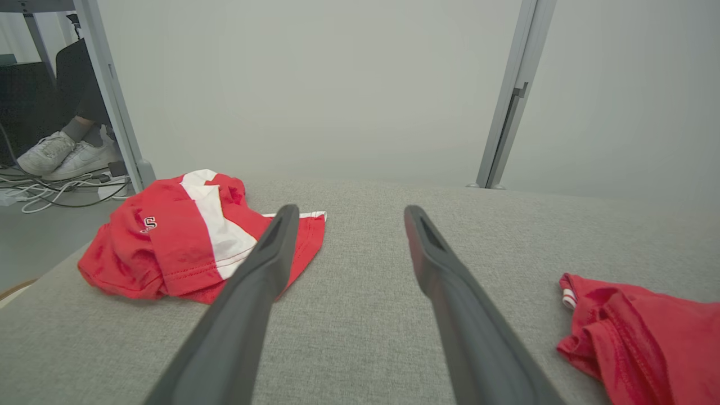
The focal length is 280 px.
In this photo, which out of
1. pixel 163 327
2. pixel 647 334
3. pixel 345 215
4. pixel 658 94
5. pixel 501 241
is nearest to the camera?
pixel 647 334

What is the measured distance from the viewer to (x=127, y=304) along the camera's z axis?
0.225 m

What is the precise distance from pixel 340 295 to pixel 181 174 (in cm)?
78.9

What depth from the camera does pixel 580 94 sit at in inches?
24.28

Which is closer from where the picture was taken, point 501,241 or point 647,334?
point 647,334

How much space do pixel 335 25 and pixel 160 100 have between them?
1.669ft

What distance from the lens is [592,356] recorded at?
0.594 ft

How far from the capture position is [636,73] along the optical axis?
0.583 metres

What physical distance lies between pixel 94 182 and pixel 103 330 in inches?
53.32

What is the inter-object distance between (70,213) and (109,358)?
1235 mm

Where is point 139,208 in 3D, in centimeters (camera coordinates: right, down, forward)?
(-22.7, 1.5, 27.6)

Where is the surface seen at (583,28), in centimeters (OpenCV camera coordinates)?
(47.1, -34.9, 55.6)

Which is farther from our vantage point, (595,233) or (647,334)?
(595,233)

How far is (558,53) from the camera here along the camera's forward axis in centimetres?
58.3

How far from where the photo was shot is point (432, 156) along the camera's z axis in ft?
2.364

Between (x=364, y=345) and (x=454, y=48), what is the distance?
0.624m

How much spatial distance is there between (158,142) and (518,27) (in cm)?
96.5

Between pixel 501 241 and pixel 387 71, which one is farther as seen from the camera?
pixel 387 71

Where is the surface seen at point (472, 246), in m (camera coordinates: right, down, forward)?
(0.123, 0.058, 0.299)

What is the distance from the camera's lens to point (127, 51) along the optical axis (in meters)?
0.661

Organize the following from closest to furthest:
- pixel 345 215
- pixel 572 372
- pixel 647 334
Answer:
pixel 647 334 → pixel 572 372 → pixel 345 215

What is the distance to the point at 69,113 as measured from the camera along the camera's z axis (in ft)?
3.894

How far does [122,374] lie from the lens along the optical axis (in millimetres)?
176
